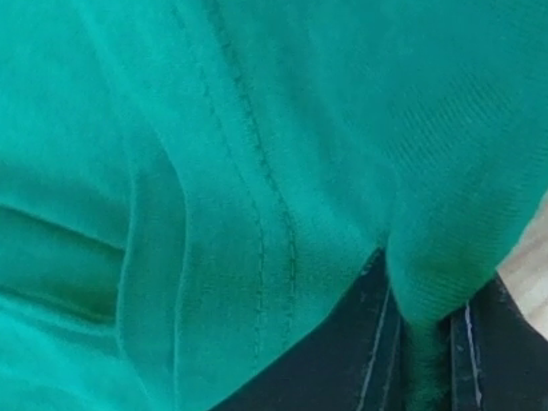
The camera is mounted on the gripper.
### In terms of distance to the camera, which is greater: the spot at x=383, y=78 or the spot at x=520, y=362?
The spot at x=383, y=78

### Work out which of the spot at x=54, y=70 and the spot at x=24, y=343 is closer to the camera.
The spot at x=54, y=70

### If you measured from the camera, how much farther would the spot at x=175, y=135 be than the spot at x=476, y=219?
~2.8cm

### At what distance from the camera does the spot at x=127, y=214 appear?
~17.3cm

### How long would a straight line from the spot at x=54, y=70 to the spot at x=520, y=362 be?
~10.1cm

### Q: distance between the spot at x=476, y=219 and the spot at x=175, y=135?
~5.6cm

